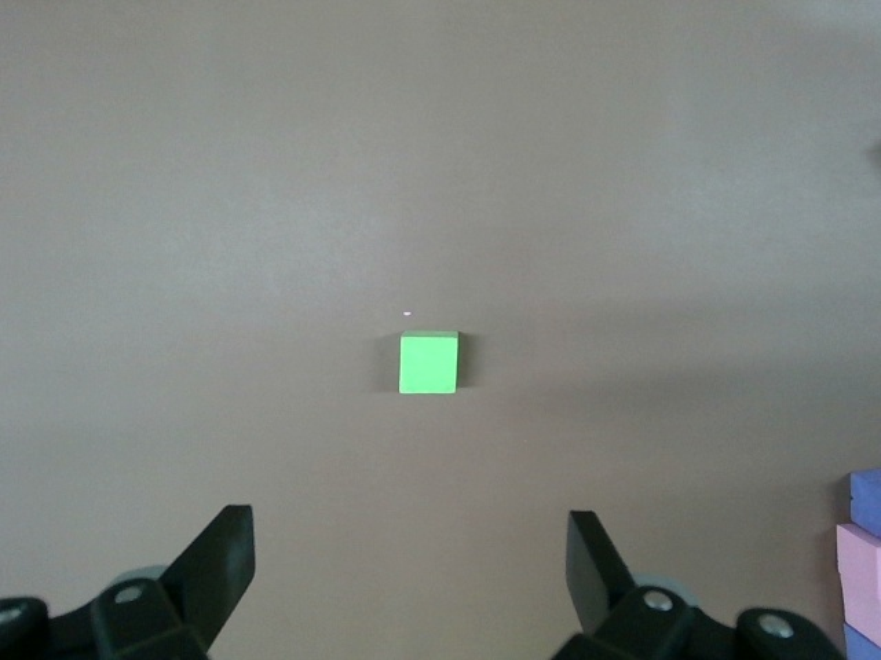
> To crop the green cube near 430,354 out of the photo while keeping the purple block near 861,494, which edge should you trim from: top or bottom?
Top
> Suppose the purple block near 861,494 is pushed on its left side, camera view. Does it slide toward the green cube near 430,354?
No
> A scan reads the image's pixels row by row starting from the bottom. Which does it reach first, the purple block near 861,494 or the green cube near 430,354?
The purple block
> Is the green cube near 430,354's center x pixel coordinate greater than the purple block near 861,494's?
No
